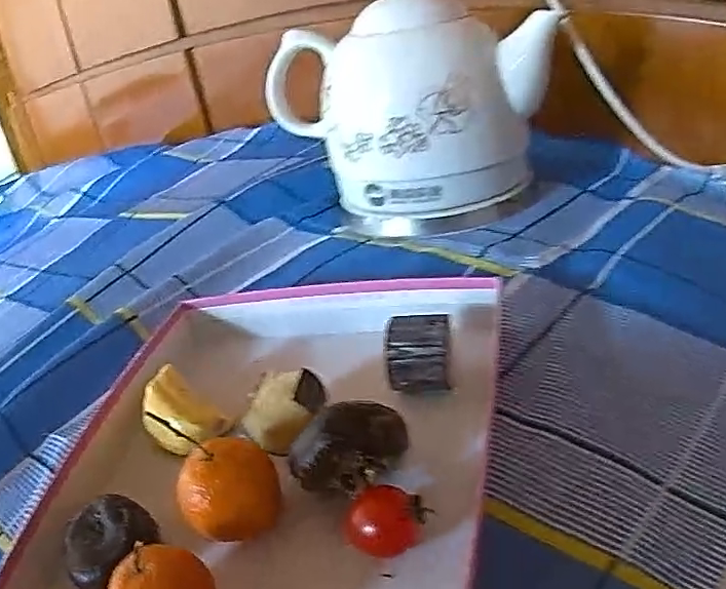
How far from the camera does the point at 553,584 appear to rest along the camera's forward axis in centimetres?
19.2

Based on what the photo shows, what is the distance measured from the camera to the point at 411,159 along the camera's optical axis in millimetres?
425

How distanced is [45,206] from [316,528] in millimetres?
769

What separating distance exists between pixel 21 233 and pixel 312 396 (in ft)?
2.288

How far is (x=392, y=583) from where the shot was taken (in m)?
0.204

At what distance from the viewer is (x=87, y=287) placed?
480 mm

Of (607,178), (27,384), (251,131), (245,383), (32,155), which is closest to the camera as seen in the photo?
(245,383)

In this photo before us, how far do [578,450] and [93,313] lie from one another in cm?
36.7

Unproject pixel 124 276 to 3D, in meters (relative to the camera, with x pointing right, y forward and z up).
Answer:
(-0.191, 0.489, 0.023)

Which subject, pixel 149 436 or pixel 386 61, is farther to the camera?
pixel 386 61

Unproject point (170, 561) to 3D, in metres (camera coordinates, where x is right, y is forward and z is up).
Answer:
(-0.067, 0.192, -0.086)

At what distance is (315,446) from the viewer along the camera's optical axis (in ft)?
0.725

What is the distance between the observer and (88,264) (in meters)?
0.586

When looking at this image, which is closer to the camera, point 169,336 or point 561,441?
point 561,441

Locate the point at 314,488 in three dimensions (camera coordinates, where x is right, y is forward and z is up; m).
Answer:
(-0.019, 0.227, -0.072)

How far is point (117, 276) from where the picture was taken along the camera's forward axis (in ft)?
1.604

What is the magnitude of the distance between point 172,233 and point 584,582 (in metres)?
0.443

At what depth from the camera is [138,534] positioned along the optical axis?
0.223 m

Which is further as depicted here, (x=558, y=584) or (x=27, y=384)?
(x=27, y=384)

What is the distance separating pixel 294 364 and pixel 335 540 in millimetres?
126

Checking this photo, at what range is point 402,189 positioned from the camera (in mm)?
441

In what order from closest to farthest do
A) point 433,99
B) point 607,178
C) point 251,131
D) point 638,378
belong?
1. point 638,378
2. point 433,99
3. point 607,178
4. point 251,131

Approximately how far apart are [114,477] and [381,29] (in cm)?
33.2
